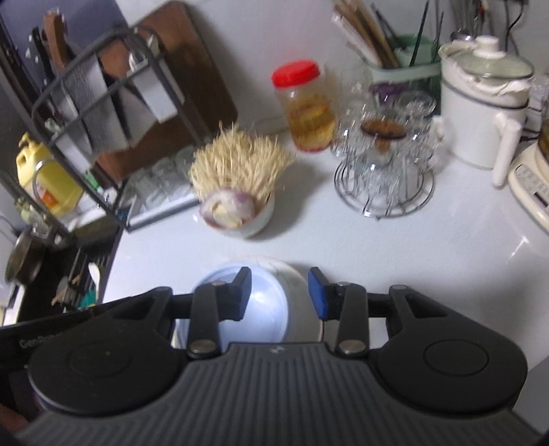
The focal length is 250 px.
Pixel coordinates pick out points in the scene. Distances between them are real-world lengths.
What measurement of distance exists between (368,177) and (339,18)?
27.0 cm

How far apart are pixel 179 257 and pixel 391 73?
20.03 inches

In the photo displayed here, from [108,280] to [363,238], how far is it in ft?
1.73

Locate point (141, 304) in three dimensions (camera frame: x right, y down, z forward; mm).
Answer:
(-49, 34, 77)

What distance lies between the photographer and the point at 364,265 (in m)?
0.32

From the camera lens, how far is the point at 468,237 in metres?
0.28

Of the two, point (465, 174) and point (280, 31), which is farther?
point (280, 31)

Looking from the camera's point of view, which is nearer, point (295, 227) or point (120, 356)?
point (120, 356)

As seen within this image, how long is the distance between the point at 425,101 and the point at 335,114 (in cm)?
21.1

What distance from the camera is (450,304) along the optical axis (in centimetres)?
24.4

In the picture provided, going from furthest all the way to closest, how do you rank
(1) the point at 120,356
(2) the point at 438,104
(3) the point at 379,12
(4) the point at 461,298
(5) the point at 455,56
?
1. (2) the point at 438,104
2. (3) the point at 379,12
3. (5) the point at 455,56
4. (4) the point at 461,298
5. (1) the point at 120,356

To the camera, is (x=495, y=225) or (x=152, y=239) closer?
(x=495, y=225)

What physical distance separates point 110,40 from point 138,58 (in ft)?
0.22

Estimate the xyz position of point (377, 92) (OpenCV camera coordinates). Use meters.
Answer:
(0.154, -0.185, 0.346)

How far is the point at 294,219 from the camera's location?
16.24 inches

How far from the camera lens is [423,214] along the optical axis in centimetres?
33.6

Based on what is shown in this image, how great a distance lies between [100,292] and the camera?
0.45m

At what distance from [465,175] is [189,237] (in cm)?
51.5

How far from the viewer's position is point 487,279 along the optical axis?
0.24 meters

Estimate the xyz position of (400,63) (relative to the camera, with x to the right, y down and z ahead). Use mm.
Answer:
(233, -282, 387)

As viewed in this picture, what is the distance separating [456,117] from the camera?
0.33 metres

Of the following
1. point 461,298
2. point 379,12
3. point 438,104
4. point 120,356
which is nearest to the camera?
point 120,356

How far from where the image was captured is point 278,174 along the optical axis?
14.60 inches
